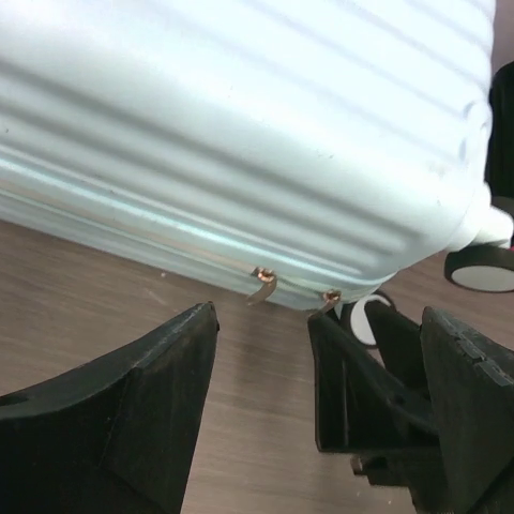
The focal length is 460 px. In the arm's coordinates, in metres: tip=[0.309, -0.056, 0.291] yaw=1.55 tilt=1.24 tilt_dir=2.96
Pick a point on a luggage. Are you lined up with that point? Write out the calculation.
Luggage: pixel (239, 139)
Spot straight below the gripper: (181, 378)
Error right in the image ≈ -0.020 m (as if seen from straight overhead; perspective puts the point's pixel right of the landing spot)
Error up in the image ≈ 0.084 m
Image right, in the arm's axes = (cos(yaw), sin(yaw)) = (cos(1.55), sin(1.55)) = (0.021, 1.000)
Image up, in the arm's axes = (-sin(yaw), cos(yaw)) = (-1.000, 0.021)
Move = error right * image right + error up * image up = -0.020 * (0.021, 1.000) + 0.084 * (-1.000, 0.021) = (-0.084, -0.018) m
Target = tip + move = (0.309, -0.056) + (-0.084, -0.018) = (0.225, -0.074) m
Distance to move = sqrt((-0.084)^2 + (-0.018)^2) = 0.086 m
Lined up (within 0.02 m)? 0.086 >= 0.02, so no
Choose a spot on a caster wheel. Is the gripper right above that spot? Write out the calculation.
Caster wheel: pixel (484, 268)
Spot straight below the gripper: (181, 378)
Error right in the image ≈ 0.142 m
Error up in the image ≈ 0.055 m
Image right, in the arm's axes = (cos(yaw), sin(yaw)) = (cos(1.55), sin(1.55)) = (0.021, 1.000)
Image up, in the arm's axes = (-sin(yaw), cos(yaw)) = (-1.000, 0.021)
Move = error right * image right + error up * image up = 0.142 * (0.021, 1.000) + 0.055 * (-1.000, 0.021) = (-0.052, 0.143) m
Target = tip + move = (0.309, -0.056) + (-0.052, 0.143) = (0.257, 0.087) m
Distance to move = sqrt((-0.052)^2 + 0.143^2) = 0.152 m
Lined up (within 0.02 m)? 0.152 >= 0.02, so no
